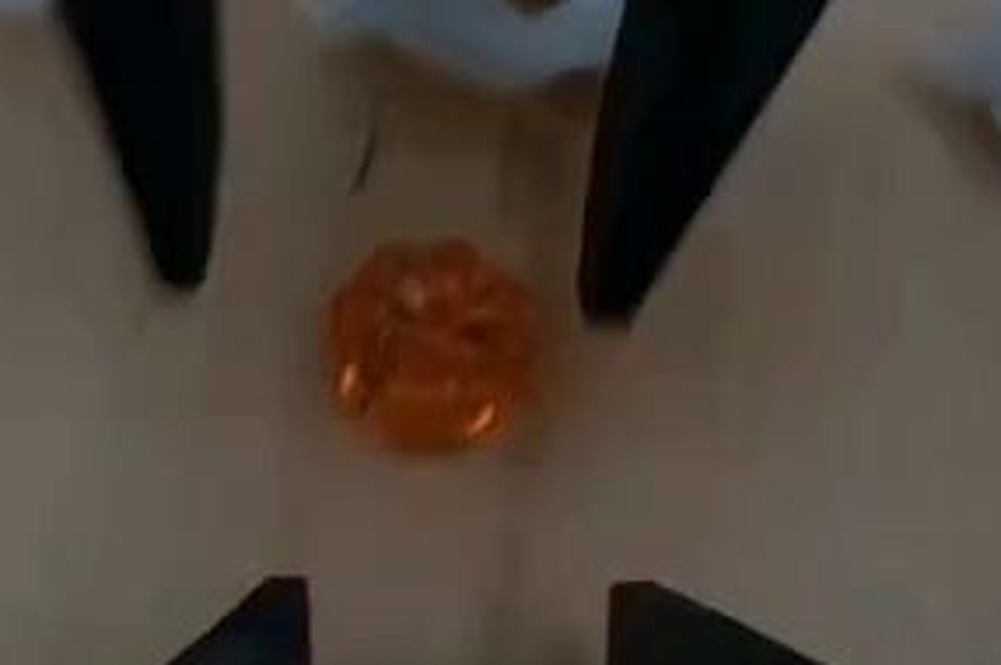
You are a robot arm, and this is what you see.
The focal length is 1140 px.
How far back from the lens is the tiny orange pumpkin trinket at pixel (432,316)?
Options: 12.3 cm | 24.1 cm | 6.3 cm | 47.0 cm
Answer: 12.3 cm
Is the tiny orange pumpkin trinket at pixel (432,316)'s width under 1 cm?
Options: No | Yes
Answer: No
